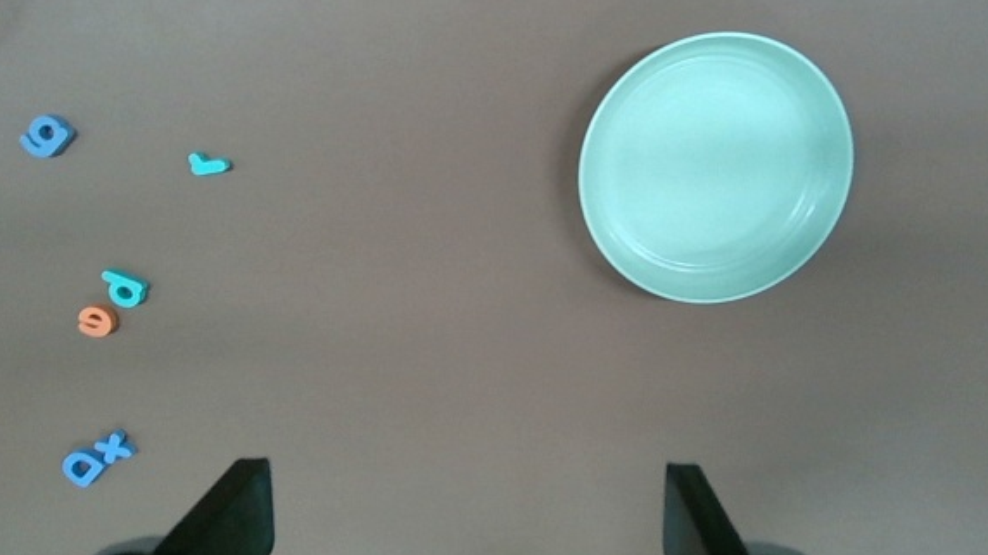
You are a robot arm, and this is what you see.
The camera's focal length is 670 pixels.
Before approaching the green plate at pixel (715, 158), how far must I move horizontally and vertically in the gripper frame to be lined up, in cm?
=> Right 16.1 centimetres, up 7.7 centimetres.
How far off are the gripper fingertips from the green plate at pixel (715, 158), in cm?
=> Roughly 38.9 centimetres.
